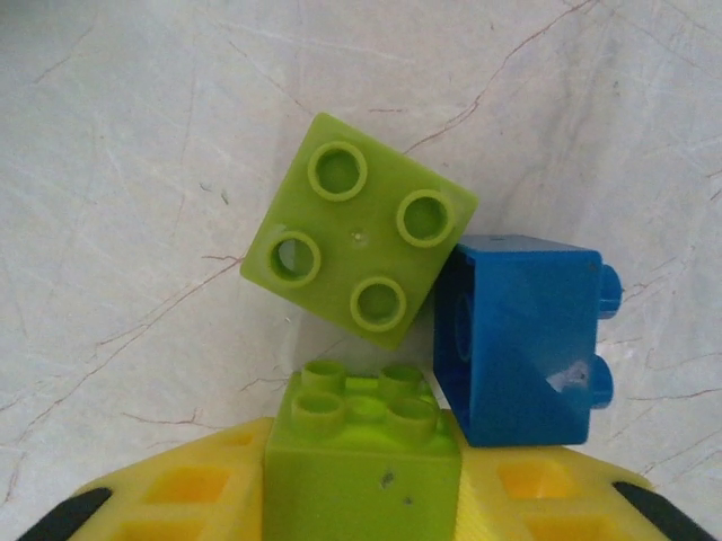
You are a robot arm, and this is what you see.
Input: How far away from the viewer does the blue lego seen at <521, 338> sit? I need it in centimetres.
Output: Looks like 6.7 centimeters.
Input: Compute the depth of the spot at <495, 326> in camera coordinates. I need it in centimetres.
Output: Roughly 6.7 centimeters from the viewpoint.
Input: Report the depth difference of the spot at <582, 124> with respect to the lime green lego seen at <361, 451>. I need it in centimetres.
Output: Approximately 2.0 centimeters.
